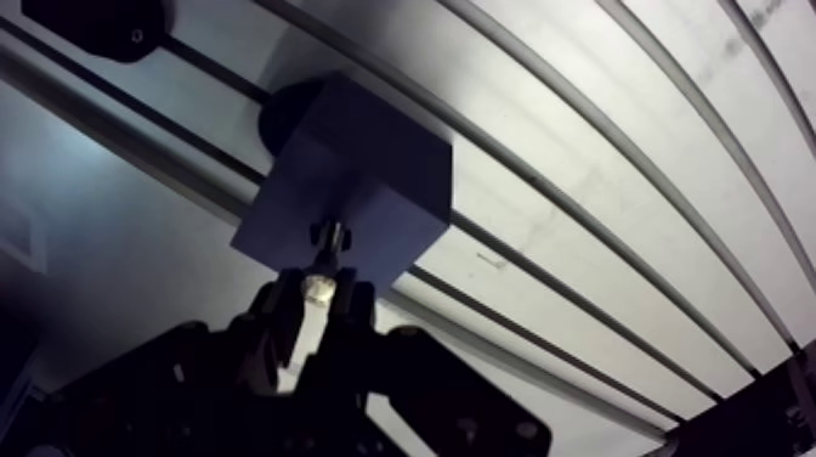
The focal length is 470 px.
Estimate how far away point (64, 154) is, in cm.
25.4
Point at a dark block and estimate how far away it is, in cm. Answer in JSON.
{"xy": [361, 171], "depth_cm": 18.0}
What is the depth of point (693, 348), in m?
0.34
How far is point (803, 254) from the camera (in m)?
0.27
